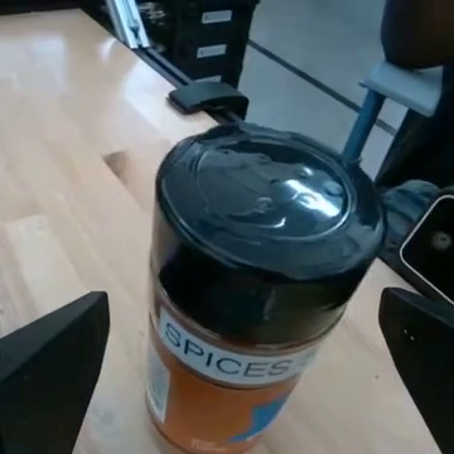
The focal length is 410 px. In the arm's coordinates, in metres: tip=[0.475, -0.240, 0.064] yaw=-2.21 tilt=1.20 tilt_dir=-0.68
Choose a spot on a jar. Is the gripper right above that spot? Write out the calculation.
Jar: at (257, 296)
Spot straight below the gripper: (241, 302)
Offset right in the image: about -0.004 m
Offset up in the image: about -0.024 m
Image right, in the arm's axes = (cos(yaw), sin(yaw)) = (cos(-2.21), sin(-2.21)) = (-0.597, -0.803)
Image up, in the arm's axes = (-sin(yaw), cos(yaw)) = (0.803, -0.597)
Move = offset right * image right + offset up * image up = -0.004 * (-0.597, -0.803) + (-0.024) * (0.803, -0.597) = (-0.017, 0.018) m
Target = tip + move = (0.475, -0.240) + (-0.017, 0.018) = (0.458, -0.222) m
Length of the move = sqrt((-0.017)^2 + 0.018^2) = 0.025 m
Lined up (within 0.02 m)? 0.025 >= 0.02, so no
